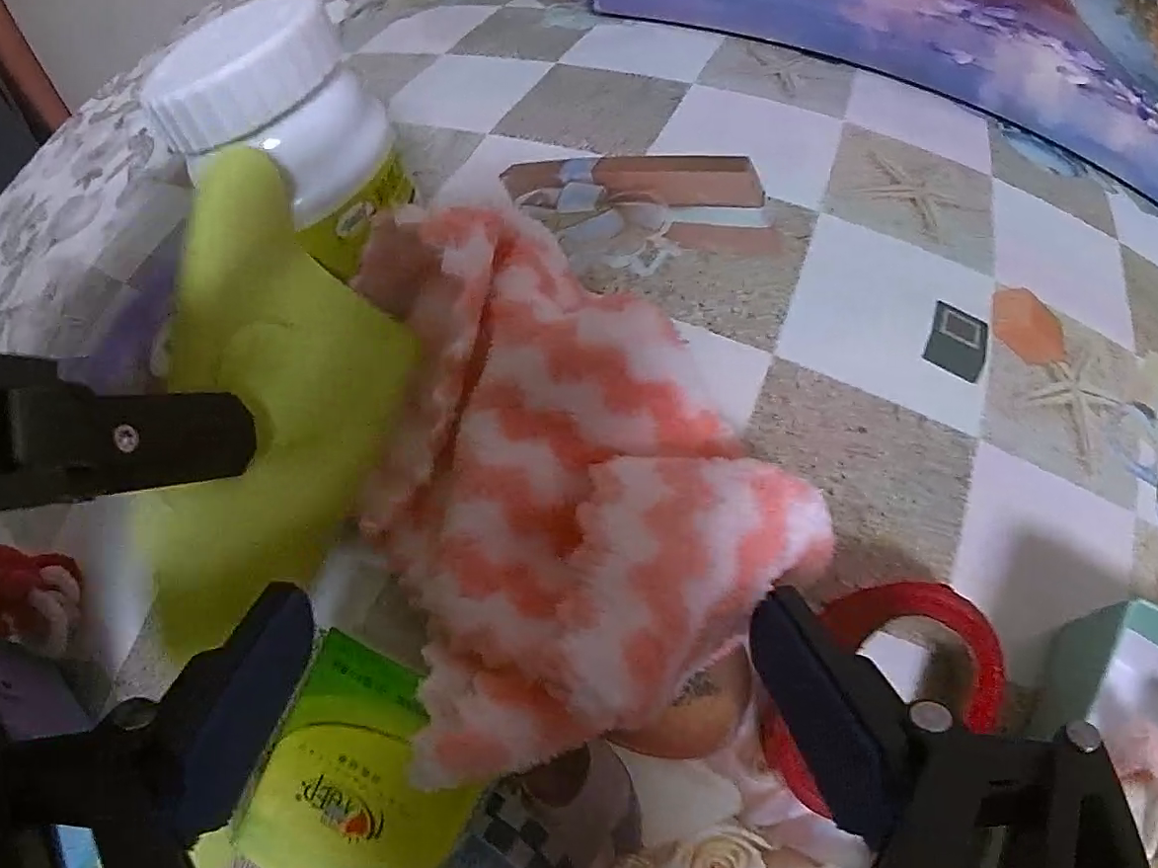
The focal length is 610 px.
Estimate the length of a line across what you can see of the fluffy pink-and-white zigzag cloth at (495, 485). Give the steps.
True span ≈ 8.8 cm
Edges: (361, 513), (736, 436)
Span in pixels = √((736 − 361)² + (513 − 436)²) = 383 px
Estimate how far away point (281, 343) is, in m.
0.12
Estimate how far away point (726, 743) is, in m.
0.12
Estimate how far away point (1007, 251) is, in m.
0.16
